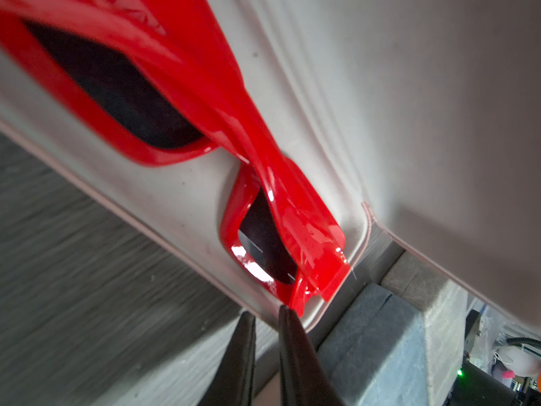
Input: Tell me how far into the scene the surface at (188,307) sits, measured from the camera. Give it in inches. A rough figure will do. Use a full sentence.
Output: The z-distance from the camera to the surface at (188,307) is 3 in.
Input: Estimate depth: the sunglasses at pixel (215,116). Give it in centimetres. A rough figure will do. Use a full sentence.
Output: From the lens, the sunglasses at pixel (215,116) is about 6 cm away.
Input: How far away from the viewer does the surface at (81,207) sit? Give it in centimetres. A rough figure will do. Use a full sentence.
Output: The range from the camera to the surface at (81,207) is 6 cm.
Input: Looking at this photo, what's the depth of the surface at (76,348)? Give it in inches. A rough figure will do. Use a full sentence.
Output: The surface at (76,348) has a depth from the camera of 3 in.
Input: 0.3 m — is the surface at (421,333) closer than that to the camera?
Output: yes
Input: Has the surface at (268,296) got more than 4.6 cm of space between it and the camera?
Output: yes
